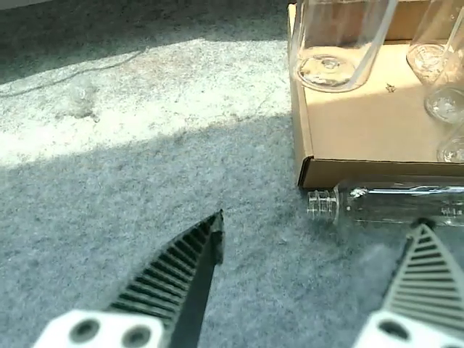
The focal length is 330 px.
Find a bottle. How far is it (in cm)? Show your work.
Position in the image: (396, 199)
Edge pixels: (385, 222), (386, 177)
Size in the image = √((386 - 385)² + (222 - 177)²) = 45 px
Physical size ≈ 2.8 cm
Distance = focal length · physical size / size in the image = 330 · 2.8 / 45 = 20.5 cm
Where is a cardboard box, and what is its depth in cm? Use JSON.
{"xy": [371, 130], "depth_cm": 25.4}
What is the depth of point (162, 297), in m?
0.091
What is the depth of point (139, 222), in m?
0.233
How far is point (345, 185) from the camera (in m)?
0.205
